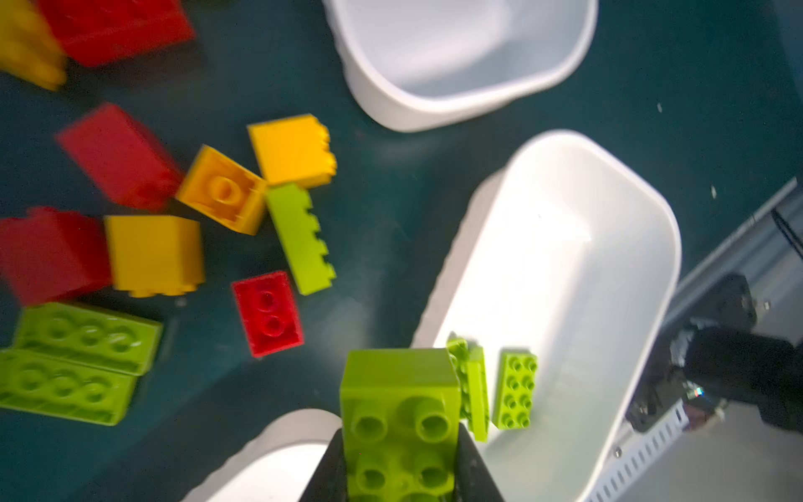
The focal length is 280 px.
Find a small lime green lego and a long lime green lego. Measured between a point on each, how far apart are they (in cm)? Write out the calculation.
Small lime green lego: pixel (517, 364), depth ≈ 24.6 cm
Long lime green lego: pixel (297, 225), depth ≈ 17.5 cm
Gap across the image ≈ 19.6 cm
Depth gap = 24.6 − 17.5 = 7.1 cm
Straight-line distance = √(gap across the image² + depth gap²) = √(19.6² + 7.1²) = 20.8 cm
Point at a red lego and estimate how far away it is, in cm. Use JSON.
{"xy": [121, 155], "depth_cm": 15.1}
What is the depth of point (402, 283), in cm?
22.6
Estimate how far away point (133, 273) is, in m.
0.158
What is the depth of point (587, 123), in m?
0.253
